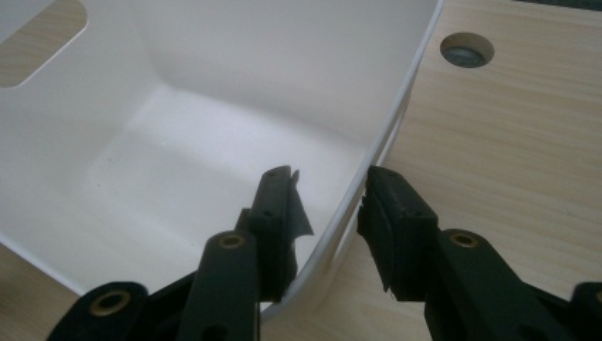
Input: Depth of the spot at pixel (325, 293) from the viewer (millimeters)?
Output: 211 millimeters
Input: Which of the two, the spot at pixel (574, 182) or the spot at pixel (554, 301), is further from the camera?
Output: The spot at pixel (574, 182)
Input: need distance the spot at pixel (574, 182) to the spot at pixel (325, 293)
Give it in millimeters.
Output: 201 millimeters
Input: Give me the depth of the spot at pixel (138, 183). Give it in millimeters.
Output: 262 millimeters
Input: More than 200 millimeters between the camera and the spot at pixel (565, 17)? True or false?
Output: True
